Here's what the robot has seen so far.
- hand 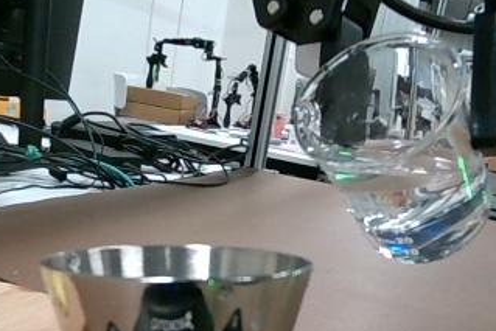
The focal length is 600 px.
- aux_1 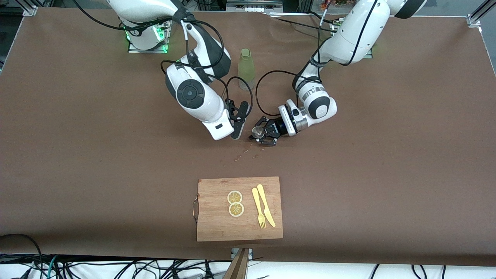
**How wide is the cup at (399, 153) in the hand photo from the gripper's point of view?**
5.9cm.

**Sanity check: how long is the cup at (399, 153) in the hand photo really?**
9.9cm.

